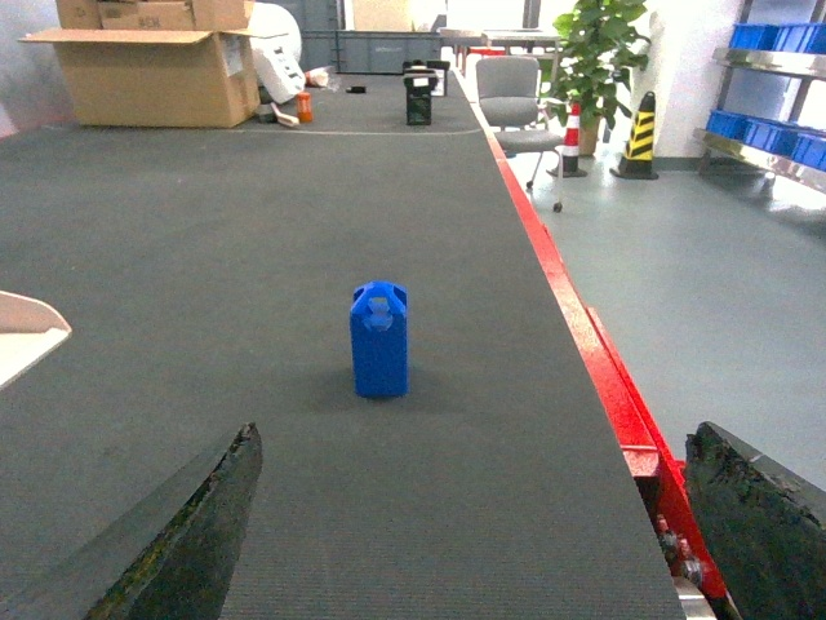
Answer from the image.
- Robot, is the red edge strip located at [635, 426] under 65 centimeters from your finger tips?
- Yes.
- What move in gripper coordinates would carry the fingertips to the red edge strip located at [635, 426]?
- 16.1 centimeters to the right, then 22.0 centimeters down, then 25.1 centimeters forward.
